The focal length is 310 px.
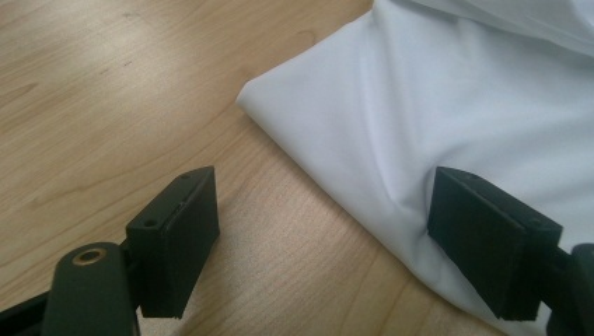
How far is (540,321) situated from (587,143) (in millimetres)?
63

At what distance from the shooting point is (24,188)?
11.0cm

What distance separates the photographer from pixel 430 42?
0.119 m

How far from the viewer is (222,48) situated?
0.149 metres

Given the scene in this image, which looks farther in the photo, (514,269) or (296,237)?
(296,237)

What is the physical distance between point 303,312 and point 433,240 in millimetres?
44

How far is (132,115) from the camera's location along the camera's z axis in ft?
0.418

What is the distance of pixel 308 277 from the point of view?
9.7 cm

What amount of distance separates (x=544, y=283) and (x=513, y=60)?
3.92 inches

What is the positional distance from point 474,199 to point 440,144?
2.7 centimetres

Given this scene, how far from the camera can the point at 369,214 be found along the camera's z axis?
89 millimetres

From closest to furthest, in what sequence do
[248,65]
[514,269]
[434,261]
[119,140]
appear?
1. [514,269]
2. [434,261]
3. [119,140]
4. [248,65]

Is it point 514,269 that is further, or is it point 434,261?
point 434,261

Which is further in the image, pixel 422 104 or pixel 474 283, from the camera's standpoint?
pixel 422 104

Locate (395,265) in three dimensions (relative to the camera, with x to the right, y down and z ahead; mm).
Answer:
(31, 30, 95)

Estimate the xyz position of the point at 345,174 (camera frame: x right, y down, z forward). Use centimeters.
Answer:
(1.5, 0.2, 9.2)

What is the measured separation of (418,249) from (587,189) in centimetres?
5.8

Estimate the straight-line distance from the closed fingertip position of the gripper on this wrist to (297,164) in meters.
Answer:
0.013

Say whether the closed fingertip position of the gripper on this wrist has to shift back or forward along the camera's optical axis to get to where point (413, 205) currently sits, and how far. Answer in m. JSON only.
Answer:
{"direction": "back", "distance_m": 0.024}

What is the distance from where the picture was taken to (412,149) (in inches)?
3.66

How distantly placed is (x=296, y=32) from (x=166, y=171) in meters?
0.095

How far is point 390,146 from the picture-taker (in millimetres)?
95

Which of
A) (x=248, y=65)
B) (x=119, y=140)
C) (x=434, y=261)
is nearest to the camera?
(x=434, y=261)

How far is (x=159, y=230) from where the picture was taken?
62 mm

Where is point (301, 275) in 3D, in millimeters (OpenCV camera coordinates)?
(2, 34, 97)

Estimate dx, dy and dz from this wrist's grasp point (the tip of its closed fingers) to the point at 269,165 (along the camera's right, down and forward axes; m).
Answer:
(-0.020, -0.008, 0.003)

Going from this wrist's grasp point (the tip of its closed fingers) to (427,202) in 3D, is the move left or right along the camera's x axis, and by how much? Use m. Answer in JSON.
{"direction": "right", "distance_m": 0.030}
